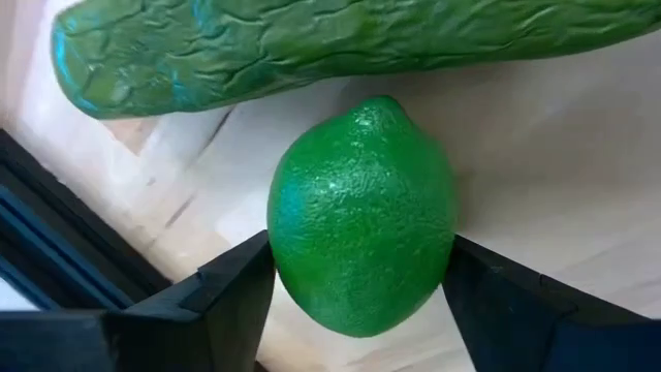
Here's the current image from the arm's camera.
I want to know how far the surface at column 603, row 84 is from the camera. 8.4 centimetres
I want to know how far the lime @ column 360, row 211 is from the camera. 7.7 centimetres
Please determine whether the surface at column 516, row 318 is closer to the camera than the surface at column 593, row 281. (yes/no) Yes
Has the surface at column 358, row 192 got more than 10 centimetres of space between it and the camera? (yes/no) No
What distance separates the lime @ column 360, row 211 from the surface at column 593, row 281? 8.5 centimetres
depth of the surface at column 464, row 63 6.6 centimetres
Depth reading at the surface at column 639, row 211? 9.3 centimetres
